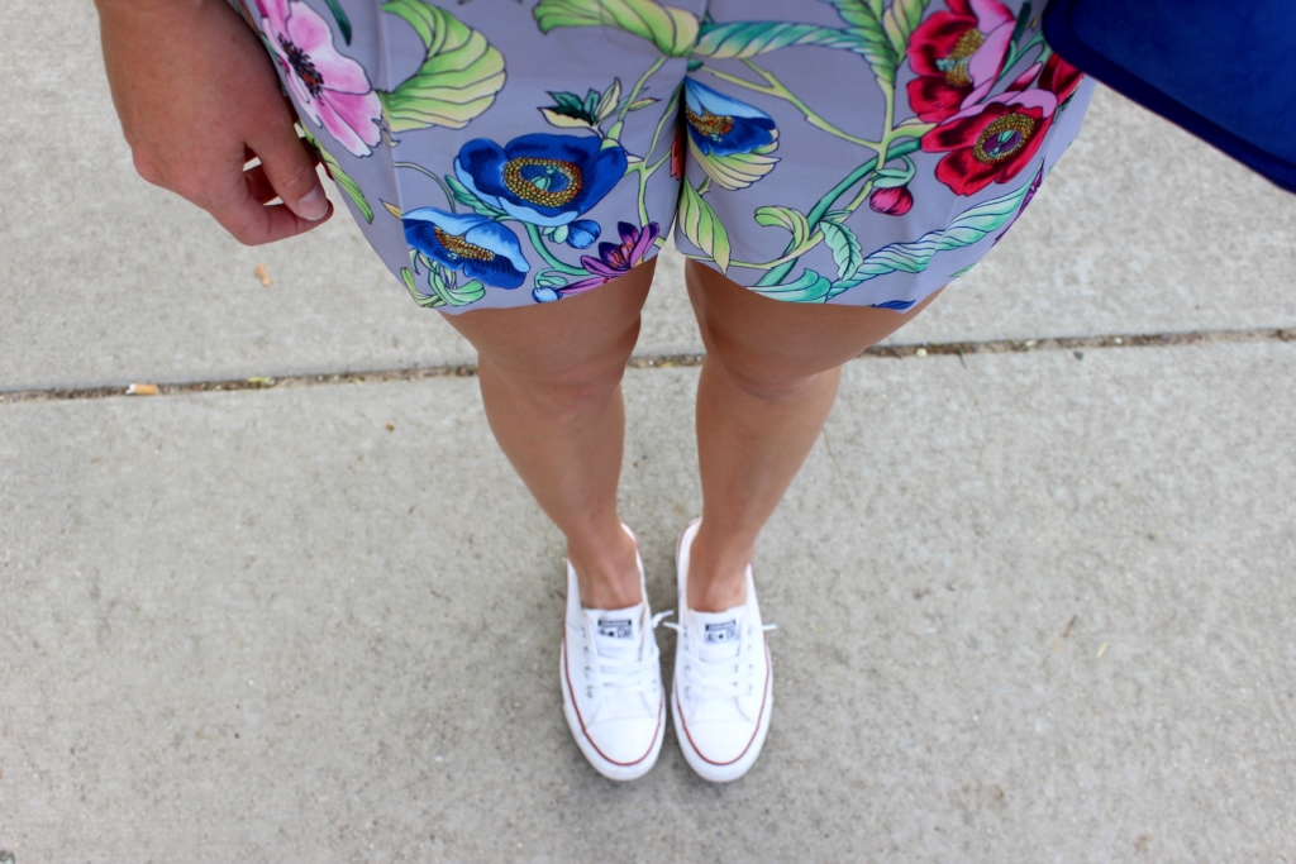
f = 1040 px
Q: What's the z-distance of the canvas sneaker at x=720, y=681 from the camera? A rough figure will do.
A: Maybe 90 centimetres.
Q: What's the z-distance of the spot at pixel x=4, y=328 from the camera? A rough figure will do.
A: Maybe 112 centimetres.
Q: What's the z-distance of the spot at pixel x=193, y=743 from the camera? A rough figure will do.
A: Maybe 90 centimetres.
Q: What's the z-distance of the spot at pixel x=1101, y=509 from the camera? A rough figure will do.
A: Maybe 103 centimetres.
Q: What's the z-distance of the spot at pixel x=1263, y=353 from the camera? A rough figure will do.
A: Maybe 112 centimetres.
